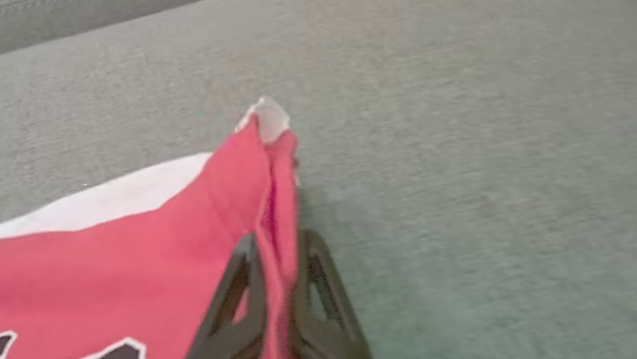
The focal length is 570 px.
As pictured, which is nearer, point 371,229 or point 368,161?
point 371,229

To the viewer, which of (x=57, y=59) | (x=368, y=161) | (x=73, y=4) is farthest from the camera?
(x=73, y=4)

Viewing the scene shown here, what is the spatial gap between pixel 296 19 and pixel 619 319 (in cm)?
18.7

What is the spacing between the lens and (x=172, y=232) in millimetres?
129

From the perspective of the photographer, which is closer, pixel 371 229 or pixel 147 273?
pixel 147 273

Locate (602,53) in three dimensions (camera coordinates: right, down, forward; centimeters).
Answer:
(11.7, -5.2, 24.6)

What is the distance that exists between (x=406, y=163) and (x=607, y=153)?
6.7 centimetres

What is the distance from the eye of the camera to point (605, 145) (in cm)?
20.3

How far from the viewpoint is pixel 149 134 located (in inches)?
8.37

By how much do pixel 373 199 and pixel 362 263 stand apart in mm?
25

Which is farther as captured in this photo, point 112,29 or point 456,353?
point 112,29

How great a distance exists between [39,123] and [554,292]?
198 mm

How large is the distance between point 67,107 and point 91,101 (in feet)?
0.033

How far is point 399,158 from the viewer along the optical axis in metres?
0.199

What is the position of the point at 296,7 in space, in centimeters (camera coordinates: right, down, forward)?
(-1.1, -8.5, 28.5)

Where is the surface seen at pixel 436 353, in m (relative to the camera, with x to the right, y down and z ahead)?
(0.031, 0.046, 0.150)

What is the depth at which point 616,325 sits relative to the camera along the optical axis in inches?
6.08

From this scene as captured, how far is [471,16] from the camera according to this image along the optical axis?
0.876 feet

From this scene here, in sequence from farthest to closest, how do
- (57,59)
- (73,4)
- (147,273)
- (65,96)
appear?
(73,4)
(57,59)
(65,96)
(147,273)

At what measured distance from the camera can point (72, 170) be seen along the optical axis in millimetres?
201

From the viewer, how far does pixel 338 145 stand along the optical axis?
0.670ft

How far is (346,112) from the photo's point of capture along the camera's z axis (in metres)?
0.217

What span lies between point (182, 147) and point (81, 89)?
0.072 m
